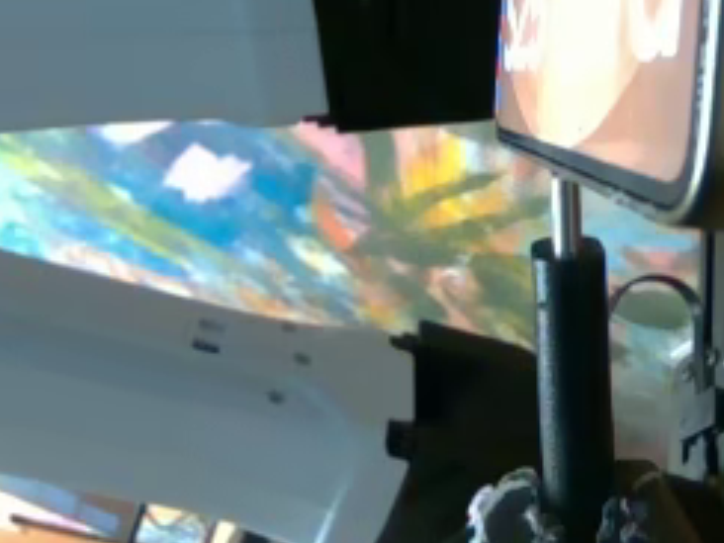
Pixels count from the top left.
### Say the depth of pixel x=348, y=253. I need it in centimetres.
about 140 centimetres

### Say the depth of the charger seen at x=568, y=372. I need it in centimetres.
about 9 centimetres

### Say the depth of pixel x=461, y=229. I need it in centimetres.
about 129 centimetres

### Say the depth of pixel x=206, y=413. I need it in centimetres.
about 30 centimetres

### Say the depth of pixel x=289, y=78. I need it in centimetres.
about 23 centimetres

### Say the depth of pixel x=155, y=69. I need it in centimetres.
about 23 centimetres

